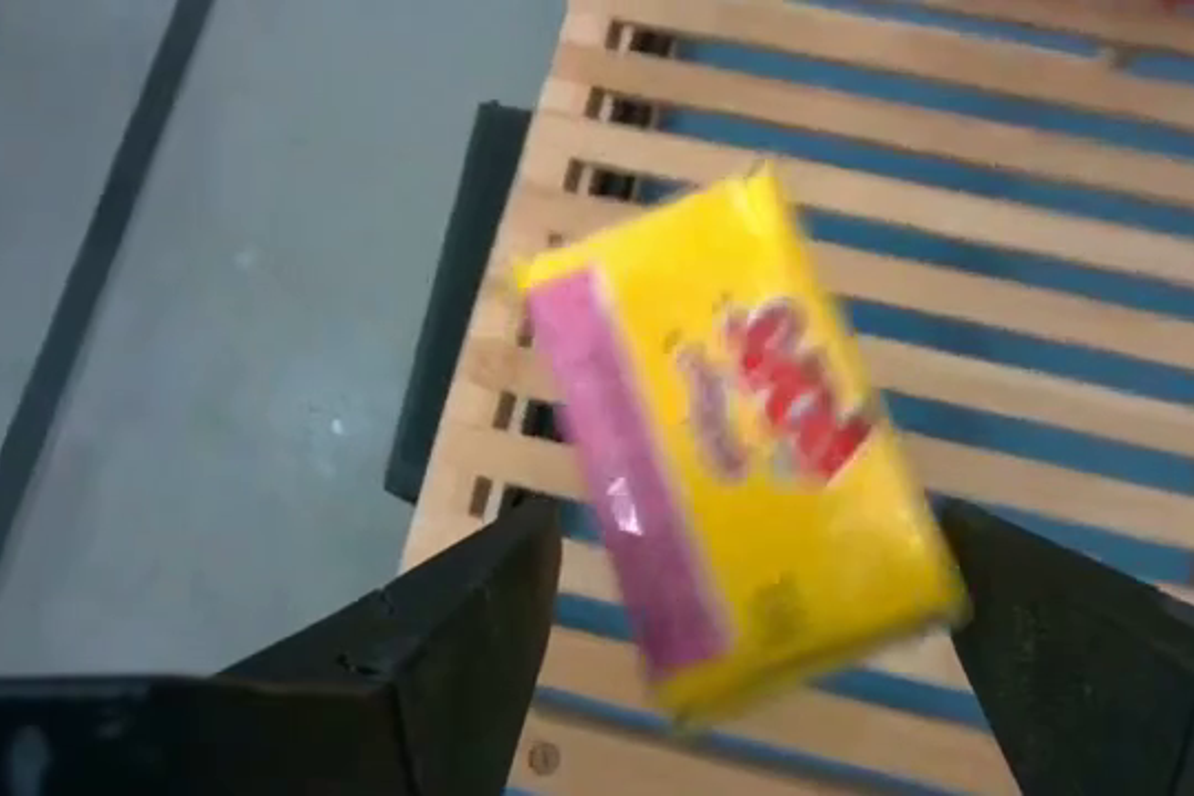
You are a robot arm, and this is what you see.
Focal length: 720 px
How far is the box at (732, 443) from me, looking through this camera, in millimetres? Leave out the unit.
91

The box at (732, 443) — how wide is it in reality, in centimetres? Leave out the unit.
4

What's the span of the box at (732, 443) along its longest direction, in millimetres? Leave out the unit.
65

